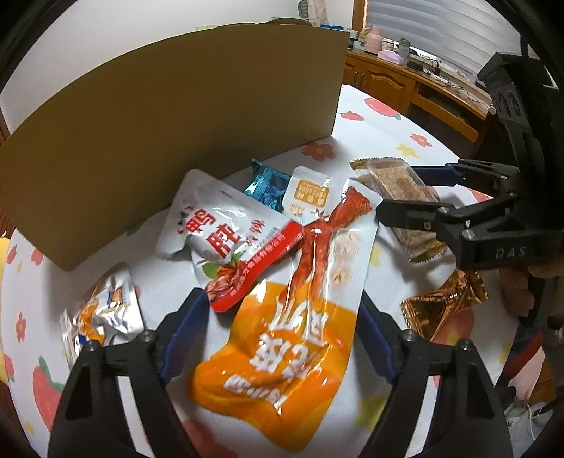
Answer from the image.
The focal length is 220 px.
[request] I'm trying to figure out if the spot at pixel 404,299 or the spot at pixel 187,389 is closer to the camera. Which?
[reply] The spot at pixel 187,389
[request] Find which of the spot at pixel 311,413 and the spot at pixel 189,138 lies farther from the camera.
[reply] The spot at pixel 189,138
[request] From the viewpoint of this shot, is the spot at pixel 413,146 under 0.5 m away?
[reply] Yes
[request] If you measured from the camera, how much farther would the spot at pixel 427,151 be than the spot at pixel 297,315? Give it in meters.
[reply] 0.125 m
